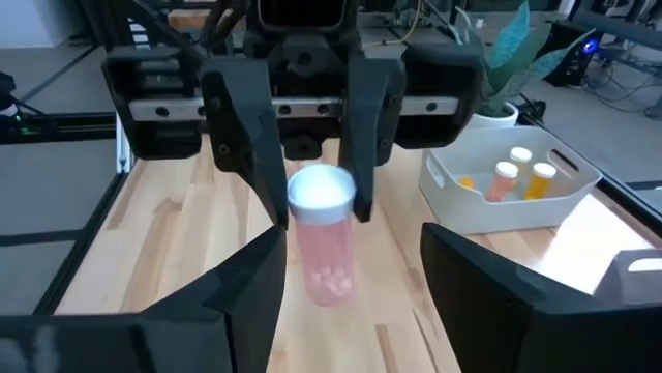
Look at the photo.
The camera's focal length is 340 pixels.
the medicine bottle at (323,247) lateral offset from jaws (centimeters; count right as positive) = -1.3
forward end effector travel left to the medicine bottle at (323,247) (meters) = 0.008
